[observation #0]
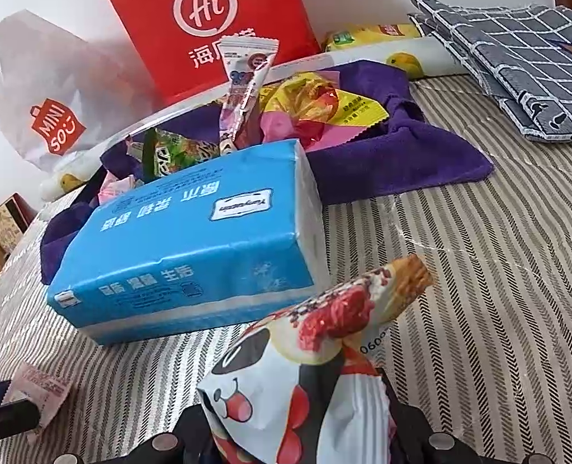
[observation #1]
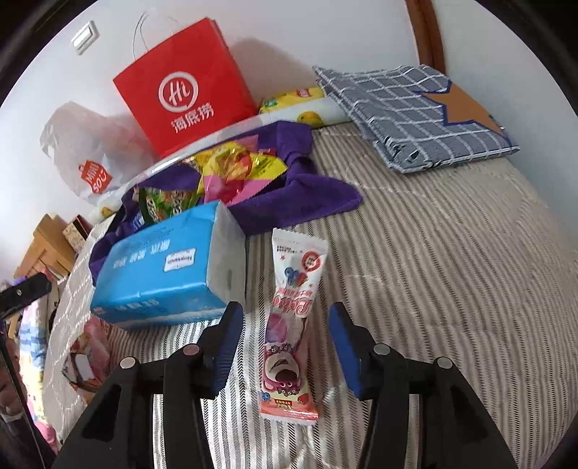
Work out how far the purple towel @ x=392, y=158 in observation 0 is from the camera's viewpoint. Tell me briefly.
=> I'd estimate 20.0 cm.
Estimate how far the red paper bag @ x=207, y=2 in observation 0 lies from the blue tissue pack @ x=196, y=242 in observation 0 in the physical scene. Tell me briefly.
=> ~37.5 cm
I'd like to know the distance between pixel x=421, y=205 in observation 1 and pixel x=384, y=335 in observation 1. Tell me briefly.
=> 12.9 cm
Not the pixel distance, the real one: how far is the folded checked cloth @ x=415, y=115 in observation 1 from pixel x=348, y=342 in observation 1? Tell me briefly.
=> Best guess: 31.9 cm.
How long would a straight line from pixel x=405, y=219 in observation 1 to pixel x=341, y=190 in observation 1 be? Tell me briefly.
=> Just about 6.6 cm.
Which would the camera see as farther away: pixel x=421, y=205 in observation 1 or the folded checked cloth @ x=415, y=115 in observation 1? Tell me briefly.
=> Farther: the folded checked cloth @ x=415, y=115 in observation 1
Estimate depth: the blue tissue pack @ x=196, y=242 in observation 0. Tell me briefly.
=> Maybe 14.2 cm.
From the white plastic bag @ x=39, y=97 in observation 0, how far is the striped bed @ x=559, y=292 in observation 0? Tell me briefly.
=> Close to 60.6 cm.
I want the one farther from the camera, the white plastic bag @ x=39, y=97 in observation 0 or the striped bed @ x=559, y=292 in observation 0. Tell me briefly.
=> The white plastic bag, by depth.
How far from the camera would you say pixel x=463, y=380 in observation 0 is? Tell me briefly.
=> The camera is 11.4 cm from pixel x=463, y=380 in observation 0.
